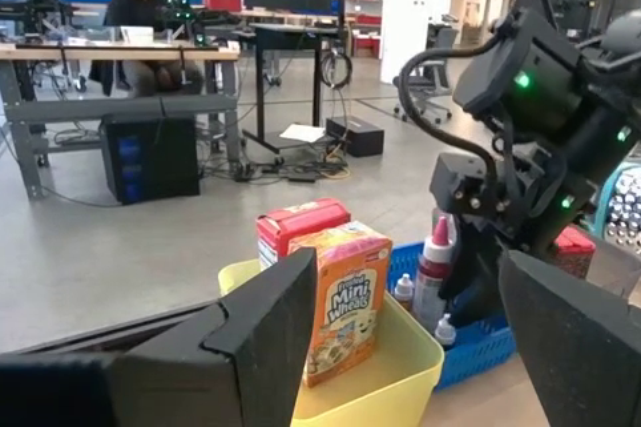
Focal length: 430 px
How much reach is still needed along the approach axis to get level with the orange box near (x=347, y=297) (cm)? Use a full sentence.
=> Along the tool axis, the orange box near (x=347, y=297) sits beyond the tool tip by 19.3 cm.
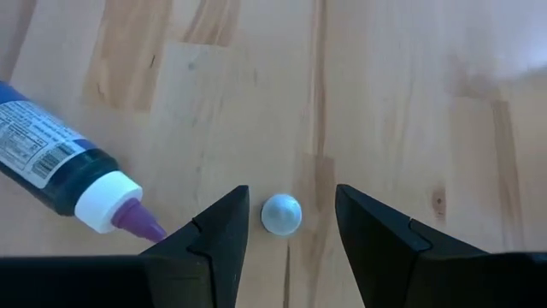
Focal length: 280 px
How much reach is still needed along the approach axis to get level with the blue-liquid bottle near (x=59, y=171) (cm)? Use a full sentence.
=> Along the tool axis, the blue-liquid bottle near (x=59, y=171) sits beyond the tool tip by 1.5 cm.
